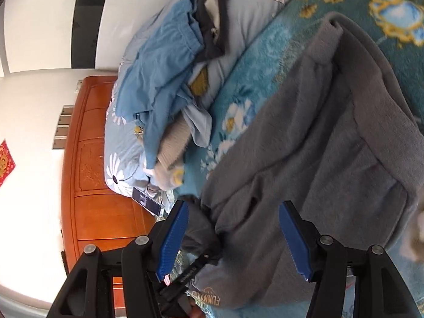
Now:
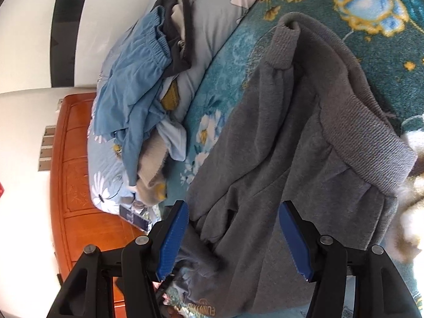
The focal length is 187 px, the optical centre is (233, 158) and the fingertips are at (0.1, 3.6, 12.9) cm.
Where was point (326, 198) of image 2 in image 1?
[355, 190]
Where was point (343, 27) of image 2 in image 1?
[377, 32]
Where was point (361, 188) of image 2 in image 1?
[388, 183]
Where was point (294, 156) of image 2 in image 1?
[326, 148]
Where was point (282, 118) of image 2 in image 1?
[317, 111]
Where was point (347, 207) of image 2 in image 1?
[373, 201]
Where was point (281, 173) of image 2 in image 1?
[310, 164]
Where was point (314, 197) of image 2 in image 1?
[343, 188]
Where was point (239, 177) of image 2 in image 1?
[267, 166]
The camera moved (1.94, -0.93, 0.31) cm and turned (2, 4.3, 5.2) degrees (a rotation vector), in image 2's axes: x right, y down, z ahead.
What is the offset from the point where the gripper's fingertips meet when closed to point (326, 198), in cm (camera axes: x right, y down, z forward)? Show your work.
In image 1: (355, 190)
Lens distortion: too large to triangulate
Depth by eye ≈ 13.1 cm
Right of the camera ≈ 7.3 cm
Down from the camera ≈ 3.1 cm
From the fingertips = (right, down, depth) - fingertips = (7.3, 3.1, 13.1) - (0.1, 3.6, 12.9) = (7.2, -0.5, 0.2) cm
If I closed now, would that point be between the fingertips? no
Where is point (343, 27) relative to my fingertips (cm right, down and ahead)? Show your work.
In image 1: (377, 32)
Lens distortion: too large to triangulate
Depth by eye ≈ 13.2 cm
Right of the camera ≈ 11.4 cm
Down from the camera ≈ -13.6 cm
From the fingertips = (right, down, depth) - fingertips = (11.4, -13.6, 13.2) - (0.1, 3.6, 12.9) = (11.3, -17.2, 0.3) cm
If I closed now, would that point be between the fingertips? no
